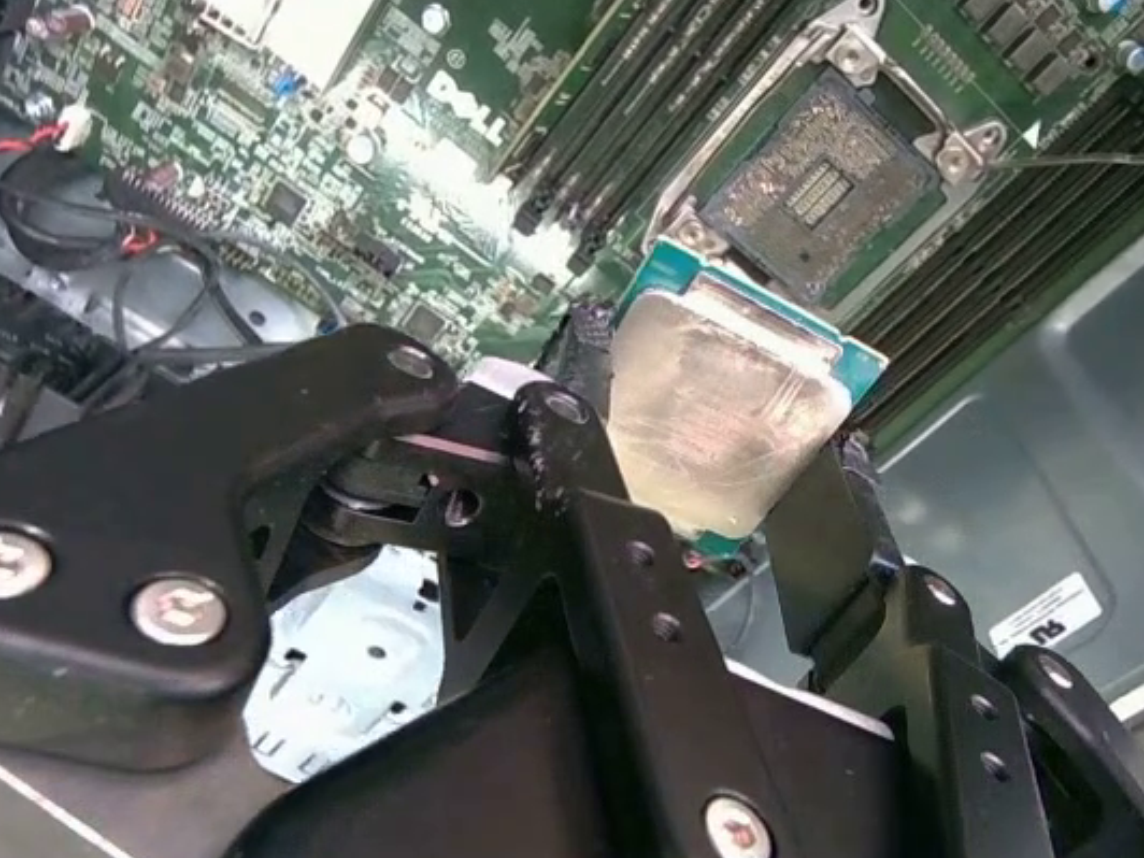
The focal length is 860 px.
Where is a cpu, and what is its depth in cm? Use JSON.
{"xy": [708, 385], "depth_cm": 14.3}
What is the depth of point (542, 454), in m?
0.101
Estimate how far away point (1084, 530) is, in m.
0.235
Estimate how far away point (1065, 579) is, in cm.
23.1
